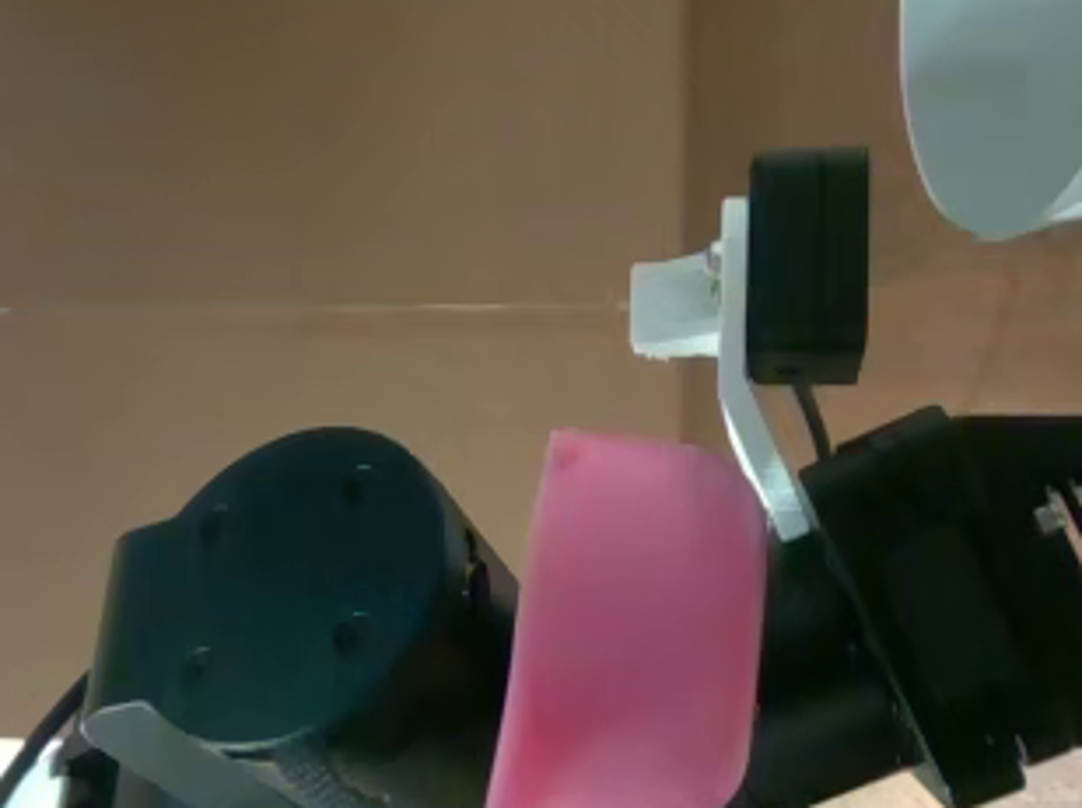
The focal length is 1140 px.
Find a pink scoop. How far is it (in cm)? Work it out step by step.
Pixel: (628, 722)
Edge pixels: (518, 653), (753, 692)
Size in the image = sqrt((753 - 518)^2 + (692 - 653)^2) = 238 px
Real size ≈ 2.9 cm
Distance from the camera = focal length * real size / size in the image = 1140 * 2.9 / 238 = 13.9 cm
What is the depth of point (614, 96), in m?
0.983
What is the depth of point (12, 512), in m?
1.021
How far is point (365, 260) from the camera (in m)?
1.000
